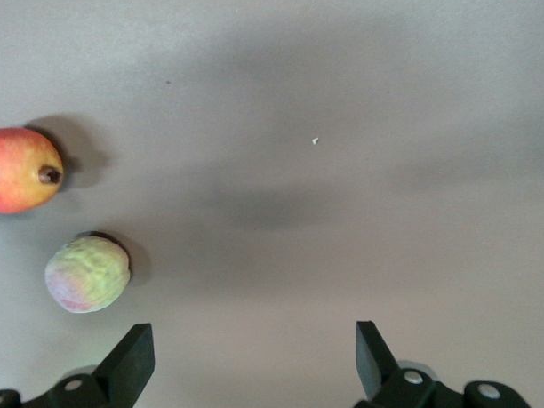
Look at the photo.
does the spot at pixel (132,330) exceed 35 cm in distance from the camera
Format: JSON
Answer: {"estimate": false}
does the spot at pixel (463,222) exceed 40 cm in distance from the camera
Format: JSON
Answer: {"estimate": false}
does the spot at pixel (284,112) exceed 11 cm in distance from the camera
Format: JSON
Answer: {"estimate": true}
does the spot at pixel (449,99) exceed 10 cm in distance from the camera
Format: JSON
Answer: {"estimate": true}
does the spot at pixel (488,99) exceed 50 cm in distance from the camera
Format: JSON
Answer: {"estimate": false}
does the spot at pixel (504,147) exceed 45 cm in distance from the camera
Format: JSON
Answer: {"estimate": false}
